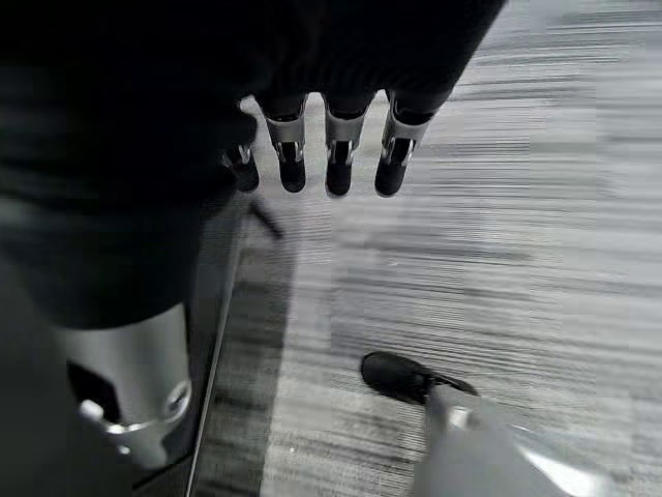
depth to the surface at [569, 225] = 0.56 m
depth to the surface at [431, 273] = 0.58 m
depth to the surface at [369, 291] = 0.60 m
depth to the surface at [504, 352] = 0.53 m
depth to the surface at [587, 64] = 0.62 m
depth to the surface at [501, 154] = 0.61 m
